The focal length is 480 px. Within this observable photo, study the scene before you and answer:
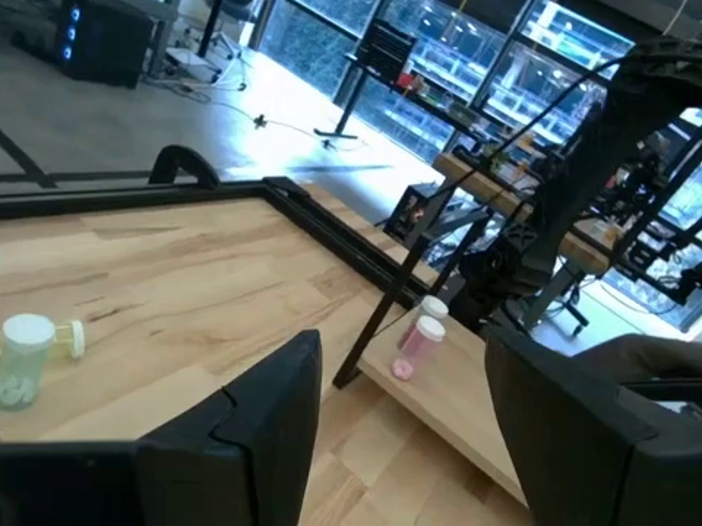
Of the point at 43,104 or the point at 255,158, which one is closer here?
the point at 43,104

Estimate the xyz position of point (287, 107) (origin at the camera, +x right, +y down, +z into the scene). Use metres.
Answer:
(-0.605, -1.485, 4.546)

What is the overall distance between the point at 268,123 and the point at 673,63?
3844mm

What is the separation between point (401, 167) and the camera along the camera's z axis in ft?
14.181

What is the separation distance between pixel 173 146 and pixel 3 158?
1802mm

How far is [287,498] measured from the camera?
76 millimetres

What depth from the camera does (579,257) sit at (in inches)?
65.13

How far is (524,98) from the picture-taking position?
12.223ft

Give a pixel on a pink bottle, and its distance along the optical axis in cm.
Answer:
(420,348), 43.0 cm

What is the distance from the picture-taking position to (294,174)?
3.320 m

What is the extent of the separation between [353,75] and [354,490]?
180.32 inches

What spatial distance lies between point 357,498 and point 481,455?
0.382 ft

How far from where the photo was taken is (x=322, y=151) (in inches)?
157.89

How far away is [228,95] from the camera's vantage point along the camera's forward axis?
416.2 centimetres

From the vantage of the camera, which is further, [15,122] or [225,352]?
[15,122]

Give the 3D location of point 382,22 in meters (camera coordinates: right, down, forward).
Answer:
(0.246, -1.872, 3.689)

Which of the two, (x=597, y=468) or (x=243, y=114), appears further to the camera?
(x=243, y=114)

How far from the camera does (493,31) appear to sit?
3720mm
